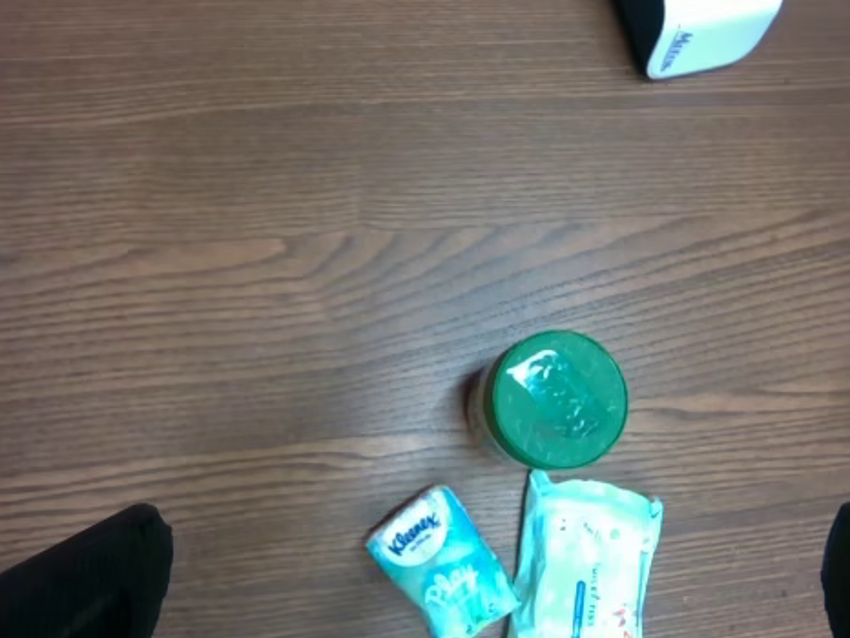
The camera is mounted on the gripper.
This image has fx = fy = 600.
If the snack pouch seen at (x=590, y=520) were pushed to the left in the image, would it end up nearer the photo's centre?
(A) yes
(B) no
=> A
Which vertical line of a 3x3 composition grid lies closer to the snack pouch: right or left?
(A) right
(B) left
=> A
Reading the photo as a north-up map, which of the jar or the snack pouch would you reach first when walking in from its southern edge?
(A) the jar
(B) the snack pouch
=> B
